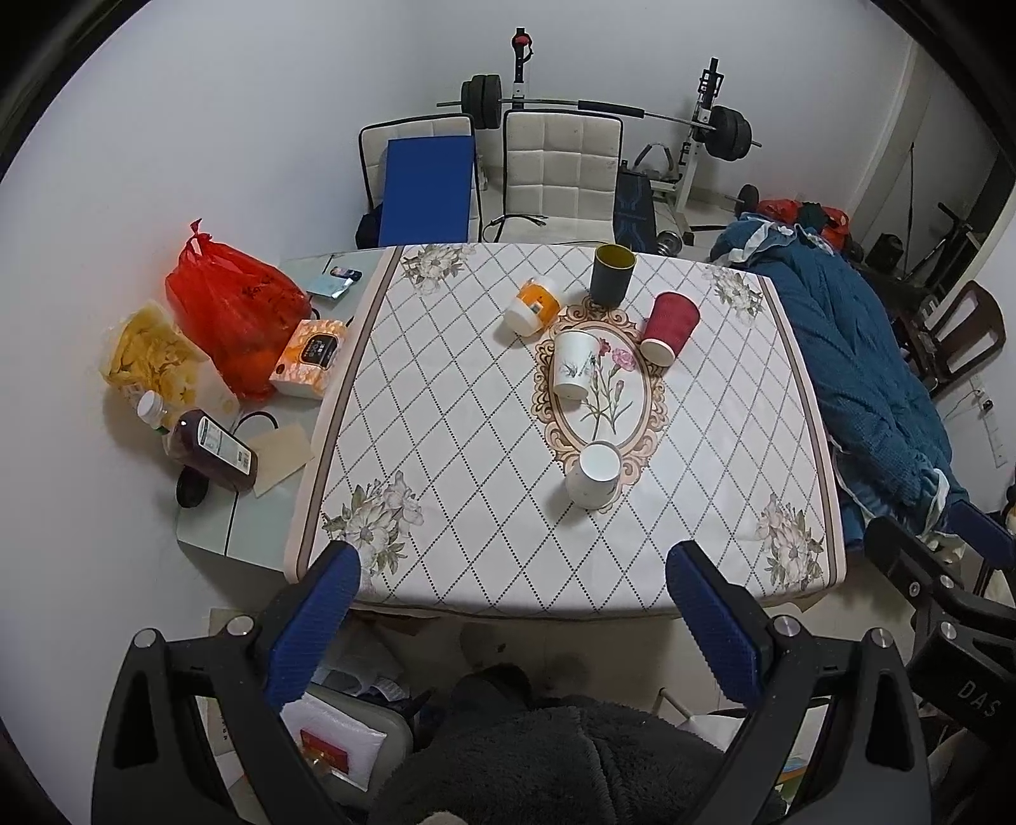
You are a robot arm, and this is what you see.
Input: Is the white flowered cup at pixel (x=575, y=363) narrower than 3.6 centimeters or not? Reply YES or NO.
Output: NO
Input: To end up at the bottle at pixel (x=213, y=447), should the orange-and-white cup at pixel (x=534, y=305) be nudged left or right?
Output: left
Input: Work out the camera-relative left/right, up/down and forward/back move that takes the bottle at pixel (x=213, y=447) to the spot where the red paper cup at pixel (x=668, y=326) is. Report lengths in cm.
Output: right 67.9, up 19.3 and forward 15.0
Input: To reach the orange tissue box at pixel (x=310, y=358), which way would the red paper cup at pixel (x=668, y=326) need to slide across the image, right or left?
Output: left
Input: quick one: does the red bag at pixel (x=234, y=311) move right or left to get to the orange-and-white cup at pixel (x=534, y=305)?
Output: right
Input: To place the red bag at pixel (x=234, y=311) at the bottle at pixel (x=213, y=447), would a person move it down or up in the picture?
Output: down
Input: Going by the image alone, is the orange tissue box at pixel (x=310, y=358) on the right or the left of the white flowered cup at pixel (x=575, y=363)?
Output: left
Input: Along the horizontal axis of the image, is the bottle at pixel (x=213, y=447) left or right of the dark cup at pixel (x=613, y=273)?
Output: left
